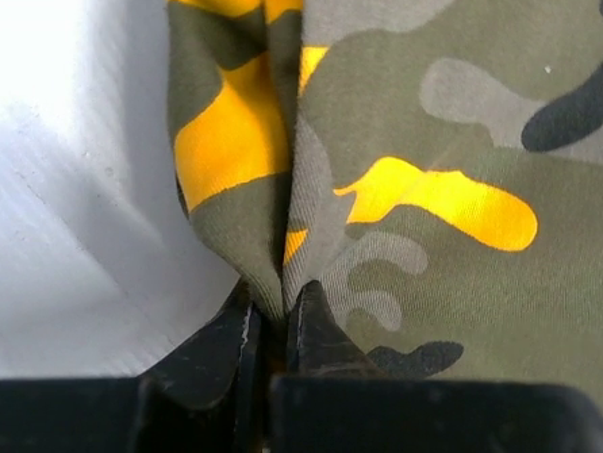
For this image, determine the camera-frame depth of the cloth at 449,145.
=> 0.149 m
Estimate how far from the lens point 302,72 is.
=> 0.116 m
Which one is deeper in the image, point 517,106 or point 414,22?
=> point 517,106
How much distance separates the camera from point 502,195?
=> 0.158 m
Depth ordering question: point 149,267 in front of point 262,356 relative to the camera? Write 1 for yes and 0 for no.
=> 0
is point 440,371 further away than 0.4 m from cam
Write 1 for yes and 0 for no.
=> 0
